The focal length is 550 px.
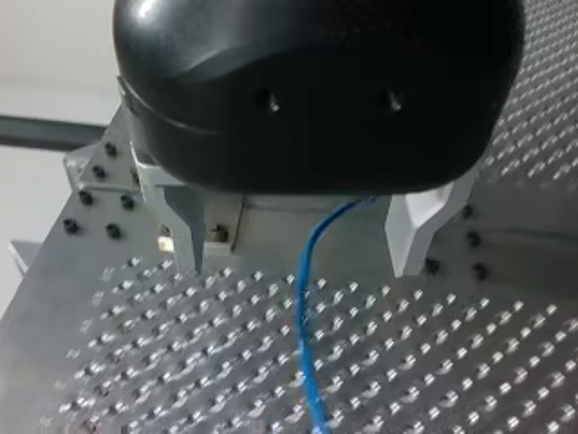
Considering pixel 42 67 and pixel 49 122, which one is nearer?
pixel 49 122

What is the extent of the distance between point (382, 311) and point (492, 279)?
80 millimetres

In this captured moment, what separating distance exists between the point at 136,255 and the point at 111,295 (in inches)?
1.39

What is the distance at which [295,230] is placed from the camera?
38.0 centimetres

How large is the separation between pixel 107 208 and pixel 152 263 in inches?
2.53

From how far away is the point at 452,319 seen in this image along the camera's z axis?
0.332 meters

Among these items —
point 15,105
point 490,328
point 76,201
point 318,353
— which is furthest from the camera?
point 15,105

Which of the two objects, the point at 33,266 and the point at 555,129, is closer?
the point at 33,266

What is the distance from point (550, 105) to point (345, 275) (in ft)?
0.992

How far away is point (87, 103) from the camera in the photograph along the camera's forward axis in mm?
1673

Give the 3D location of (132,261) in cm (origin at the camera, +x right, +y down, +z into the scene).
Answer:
(-10.1, 2.9, 35.0)

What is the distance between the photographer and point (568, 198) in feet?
1.396

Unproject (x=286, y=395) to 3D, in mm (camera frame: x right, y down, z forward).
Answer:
(-1, 94, 286)

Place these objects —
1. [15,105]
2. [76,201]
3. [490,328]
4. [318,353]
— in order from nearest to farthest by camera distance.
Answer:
[318,353] → [490,328] → [76,201] → [15,105]

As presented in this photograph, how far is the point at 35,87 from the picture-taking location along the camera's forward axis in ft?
5.670

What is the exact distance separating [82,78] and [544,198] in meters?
1.578

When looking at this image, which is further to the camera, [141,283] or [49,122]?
[49,122]

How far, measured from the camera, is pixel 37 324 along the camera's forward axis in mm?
307

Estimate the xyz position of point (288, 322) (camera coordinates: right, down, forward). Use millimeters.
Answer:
(-1, 62, 321)

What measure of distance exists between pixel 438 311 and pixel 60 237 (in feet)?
0.813

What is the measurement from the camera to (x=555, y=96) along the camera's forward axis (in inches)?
21.18

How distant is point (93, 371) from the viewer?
11.34 inches

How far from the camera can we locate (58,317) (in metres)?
0.312
